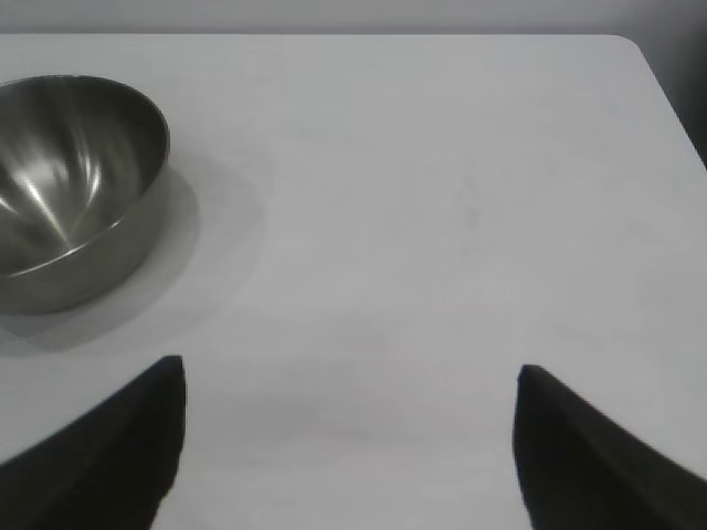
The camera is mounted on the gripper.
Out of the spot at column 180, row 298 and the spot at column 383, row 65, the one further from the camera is the spot at column 383, row 65.
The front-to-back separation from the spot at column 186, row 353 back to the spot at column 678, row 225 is 0.07m.
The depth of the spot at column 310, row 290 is 0.42m.
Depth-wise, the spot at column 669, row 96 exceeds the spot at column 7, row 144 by 0.28m.
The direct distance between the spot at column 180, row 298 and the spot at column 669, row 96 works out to 0.67m.
